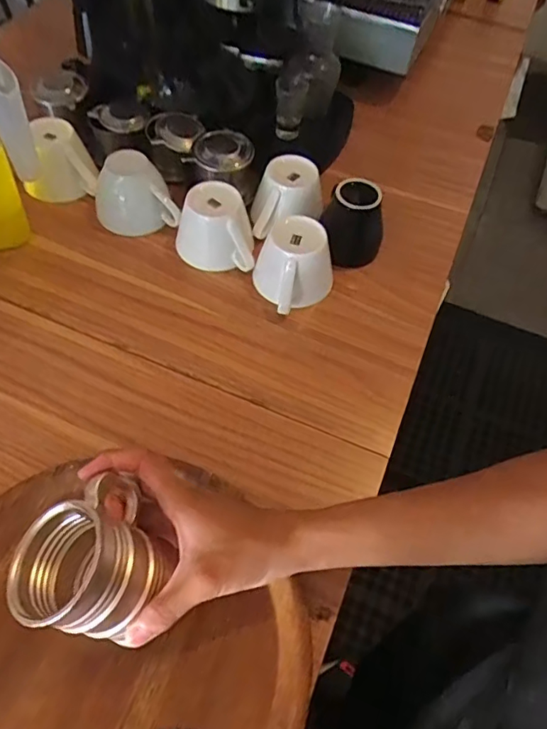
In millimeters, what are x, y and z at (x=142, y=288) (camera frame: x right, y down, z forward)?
(-145, -84, 583)

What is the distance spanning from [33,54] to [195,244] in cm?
54.1

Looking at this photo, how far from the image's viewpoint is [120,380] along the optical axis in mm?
517

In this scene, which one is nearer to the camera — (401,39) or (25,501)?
(25,501)

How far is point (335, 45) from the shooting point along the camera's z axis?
2.488 feet

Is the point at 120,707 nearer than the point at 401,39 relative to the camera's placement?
Yes

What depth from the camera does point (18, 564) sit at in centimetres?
32.2

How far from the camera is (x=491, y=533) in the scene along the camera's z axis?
36.5 centimetres

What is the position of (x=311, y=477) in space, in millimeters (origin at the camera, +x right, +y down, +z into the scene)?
(35, 103, 475)

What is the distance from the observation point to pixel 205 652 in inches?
15.37

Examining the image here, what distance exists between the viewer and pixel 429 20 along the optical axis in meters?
0.771

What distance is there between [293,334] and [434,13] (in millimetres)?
560

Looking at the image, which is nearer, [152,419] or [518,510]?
[518,510]

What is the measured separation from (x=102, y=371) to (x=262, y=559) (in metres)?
0.268

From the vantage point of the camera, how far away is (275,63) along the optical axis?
2.148ft

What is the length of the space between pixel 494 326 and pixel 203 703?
1705 mm

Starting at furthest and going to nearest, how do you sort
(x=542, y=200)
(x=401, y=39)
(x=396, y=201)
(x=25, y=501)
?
(x=542, y=200), (x=401, y=39), (x=396, y=201), (x=25, y=501)

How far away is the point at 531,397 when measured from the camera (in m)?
1.676

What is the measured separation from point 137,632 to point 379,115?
0.727 meters

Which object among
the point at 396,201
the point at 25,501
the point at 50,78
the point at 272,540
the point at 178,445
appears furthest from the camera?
the point at 50,78

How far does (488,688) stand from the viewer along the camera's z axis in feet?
1.214

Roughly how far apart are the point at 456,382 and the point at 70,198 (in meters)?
1.382

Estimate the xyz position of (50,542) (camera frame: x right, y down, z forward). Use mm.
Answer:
(-146, 116, 339)
